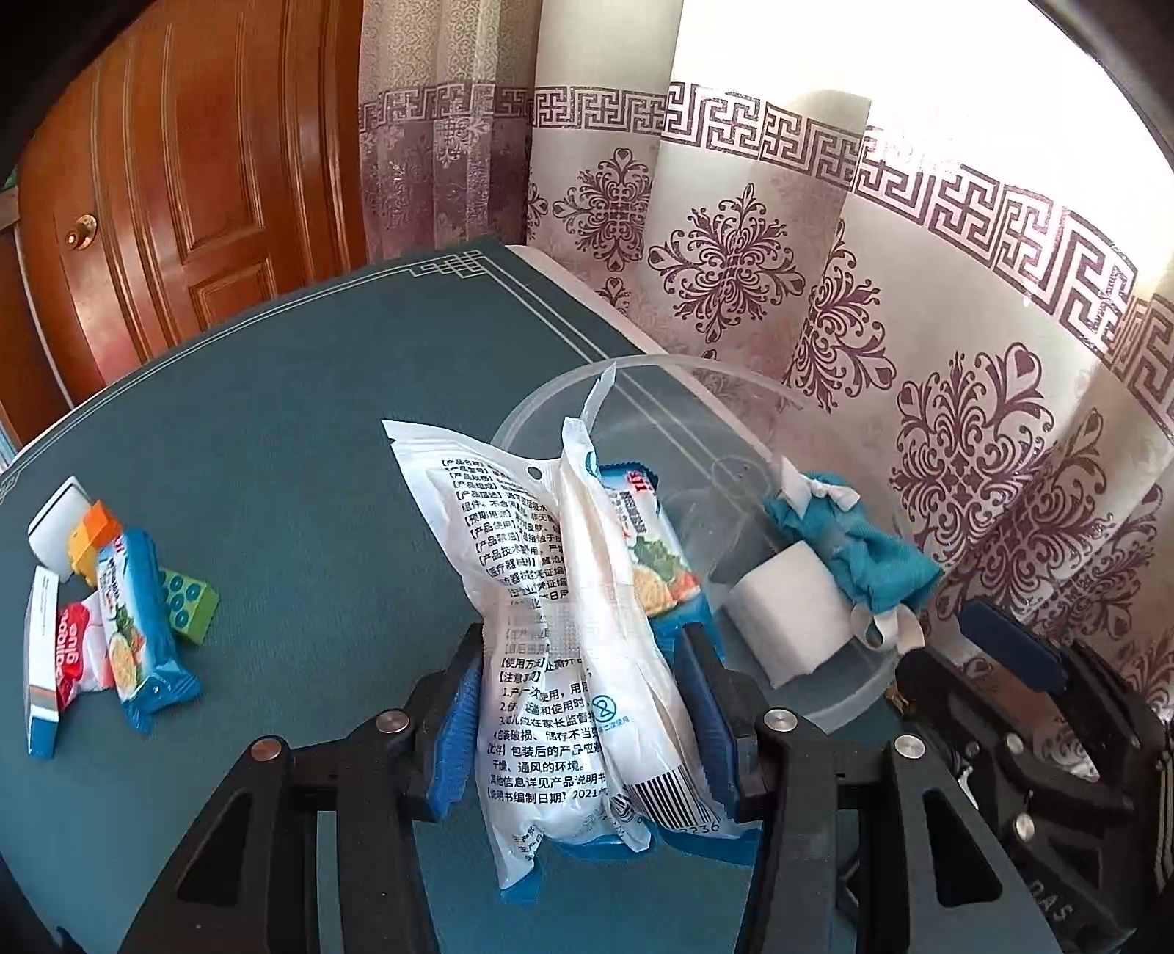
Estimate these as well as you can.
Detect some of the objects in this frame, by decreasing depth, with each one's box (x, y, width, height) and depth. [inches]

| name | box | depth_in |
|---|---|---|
| clear plastic bowl | [492, 355, 417, 377] | 10.9 |
| blue snack package | [599, 462, 125, 202] | 7.1 |
| white foam block | [725, 542, 128, 146] | 6.9 |
| teal cloth | [765, 471, 176, 142] | 6.3 |

